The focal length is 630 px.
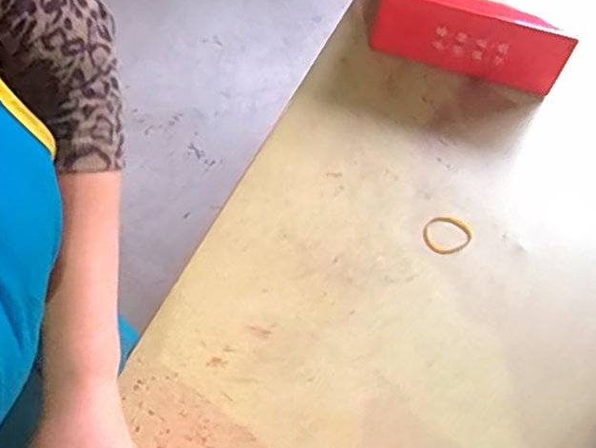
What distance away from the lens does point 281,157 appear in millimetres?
841

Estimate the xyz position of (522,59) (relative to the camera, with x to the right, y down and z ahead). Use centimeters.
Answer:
(31.8, -23.4, 88.2)

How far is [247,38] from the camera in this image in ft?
6.549

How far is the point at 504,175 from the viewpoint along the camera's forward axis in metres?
0.863

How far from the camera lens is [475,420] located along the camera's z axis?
0.681 m

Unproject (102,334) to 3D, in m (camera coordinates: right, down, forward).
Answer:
(-0.124, 0.069, 0.399)

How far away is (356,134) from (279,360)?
34.4 centimetres

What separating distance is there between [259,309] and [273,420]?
0.125 metres

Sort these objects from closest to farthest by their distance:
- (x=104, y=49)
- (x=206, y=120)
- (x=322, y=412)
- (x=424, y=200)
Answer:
(x=104, y=49) → (x=322, y=412) → (x=424, y=200) → (x=206, y=120)

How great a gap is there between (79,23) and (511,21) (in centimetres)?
67.0

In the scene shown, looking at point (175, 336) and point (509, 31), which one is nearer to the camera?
point (175, 336)

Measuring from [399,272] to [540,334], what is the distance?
17.4 centimetres

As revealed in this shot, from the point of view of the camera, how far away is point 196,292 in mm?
723

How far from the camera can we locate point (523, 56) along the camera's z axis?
2.884 feet

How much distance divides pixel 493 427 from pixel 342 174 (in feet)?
1.147

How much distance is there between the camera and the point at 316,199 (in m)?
0.813

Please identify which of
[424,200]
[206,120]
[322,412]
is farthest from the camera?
[206,120]

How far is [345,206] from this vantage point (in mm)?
810

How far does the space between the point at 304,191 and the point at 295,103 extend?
0.159 metres

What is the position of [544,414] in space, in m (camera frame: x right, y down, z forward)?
(0.265, 0.203, 0.697)

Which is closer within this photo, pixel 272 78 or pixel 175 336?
pixel 175 336

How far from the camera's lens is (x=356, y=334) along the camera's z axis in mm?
716

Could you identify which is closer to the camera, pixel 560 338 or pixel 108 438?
pixel 108 438
